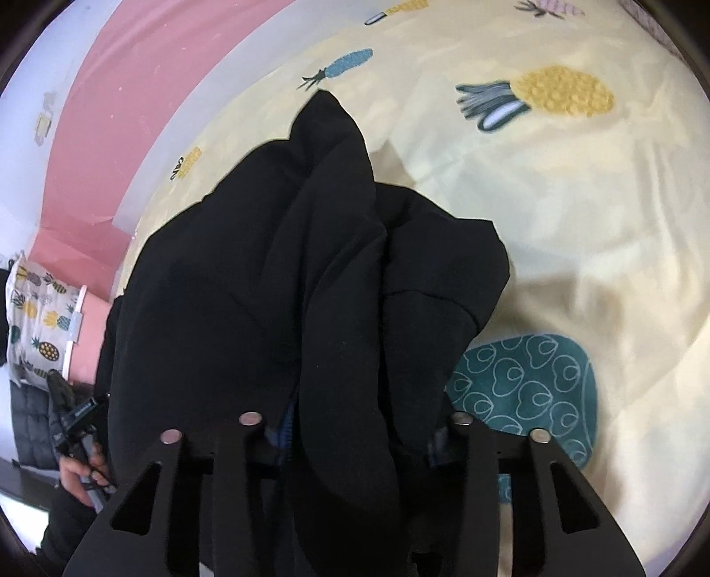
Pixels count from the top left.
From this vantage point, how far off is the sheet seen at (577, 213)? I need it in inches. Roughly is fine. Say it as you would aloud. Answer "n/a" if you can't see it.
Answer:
Four inches.
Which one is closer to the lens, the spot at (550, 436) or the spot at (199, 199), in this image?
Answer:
The spot at (550, 436).
